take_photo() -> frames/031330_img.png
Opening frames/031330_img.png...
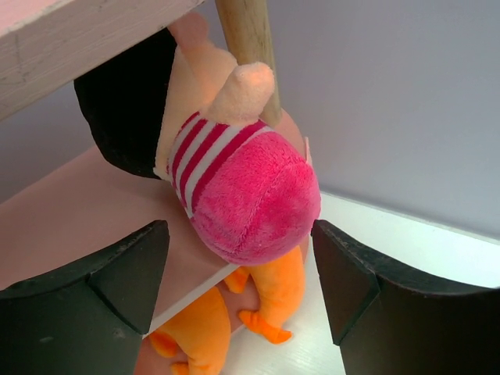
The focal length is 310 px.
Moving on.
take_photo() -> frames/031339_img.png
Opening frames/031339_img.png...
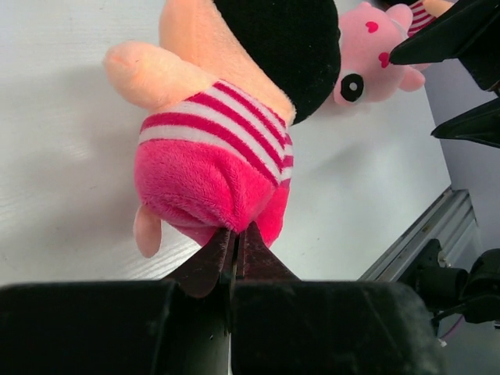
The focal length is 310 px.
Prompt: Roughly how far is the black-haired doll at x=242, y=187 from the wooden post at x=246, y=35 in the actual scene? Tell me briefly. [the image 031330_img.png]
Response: About 9.5 centimetres.

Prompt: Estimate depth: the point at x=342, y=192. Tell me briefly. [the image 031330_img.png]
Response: Looks like 42.6 centimetres.

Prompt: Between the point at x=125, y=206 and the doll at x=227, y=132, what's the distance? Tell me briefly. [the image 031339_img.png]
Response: Approximately 13.6 centimetres.

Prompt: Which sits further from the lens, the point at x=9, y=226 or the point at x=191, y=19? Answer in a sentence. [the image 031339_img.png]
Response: The point at x=9, y=226, it's more distant.

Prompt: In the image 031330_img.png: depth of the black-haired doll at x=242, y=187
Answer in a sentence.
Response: The black-haired doll at x=242, y=187 sits about 13.8 centimetres away.

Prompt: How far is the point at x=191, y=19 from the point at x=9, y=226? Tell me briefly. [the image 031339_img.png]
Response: 16.1 centimetres or so.

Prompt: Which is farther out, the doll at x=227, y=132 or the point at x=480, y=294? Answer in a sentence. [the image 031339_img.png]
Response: The point at x=480, y=294 sits farther back.

